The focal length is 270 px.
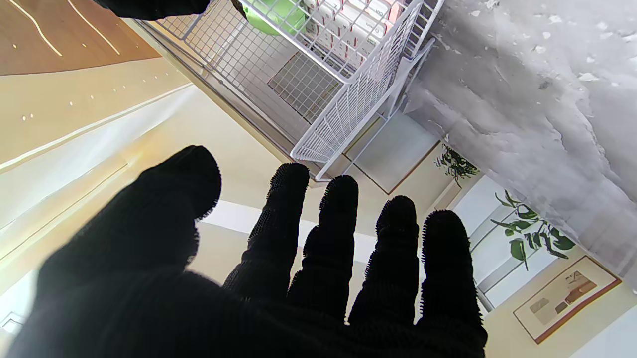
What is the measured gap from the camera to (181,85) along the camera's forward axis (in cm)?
63.7

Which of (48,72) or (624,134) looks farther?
(48,72)

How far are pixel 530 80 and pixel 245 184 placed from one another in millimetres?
472

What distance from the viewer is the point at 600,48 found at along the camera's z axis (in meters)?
0.152

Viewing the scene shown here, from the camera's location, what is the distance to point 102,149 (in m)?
0.636

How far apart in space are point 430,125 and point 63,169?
825 millimetres

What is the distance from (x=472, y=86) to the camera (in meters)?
0.275

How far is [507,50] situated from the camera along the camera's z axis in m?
0.203

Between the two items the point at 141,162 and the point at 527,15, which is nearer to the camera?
the point at 527,15

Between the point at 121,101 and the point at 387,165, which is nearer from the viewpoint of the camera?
the point at 387,165

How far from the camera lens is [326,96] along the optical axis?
53.5 centimetres

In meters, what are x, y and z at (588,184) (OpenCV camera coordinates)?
(0.281, 0.000, 0.270)

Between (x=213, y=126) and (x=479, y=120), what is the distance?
500mm

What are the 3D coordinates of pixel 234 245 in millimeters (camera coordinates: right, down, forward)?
(-150, 120, 541)

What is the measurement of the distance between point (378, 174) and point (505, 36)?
32.9 cm

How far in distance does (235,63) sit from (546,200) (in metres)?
0.604

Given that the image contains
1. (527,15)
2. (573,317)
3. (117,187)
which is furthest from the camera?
(117,187)

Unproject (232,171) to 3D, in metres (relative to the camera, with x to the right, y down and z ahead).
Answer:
(-0.164, -0.028, 0.571)

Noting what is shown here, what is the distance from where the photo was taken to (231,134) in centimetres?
58.6

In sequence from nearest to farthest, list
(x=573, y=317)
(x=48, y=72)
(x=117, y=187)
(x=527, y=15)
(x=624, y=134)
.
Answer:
(x=527, y=15)
(x=624, y=134)
(x=573, y=317)
(x=117, y=187)
(x=48, y=72)

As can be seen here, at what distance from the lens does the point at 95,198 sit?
617 millimetres

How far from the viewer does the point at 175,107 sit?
621 mm

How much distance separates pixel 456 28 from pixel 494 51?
0.036 m
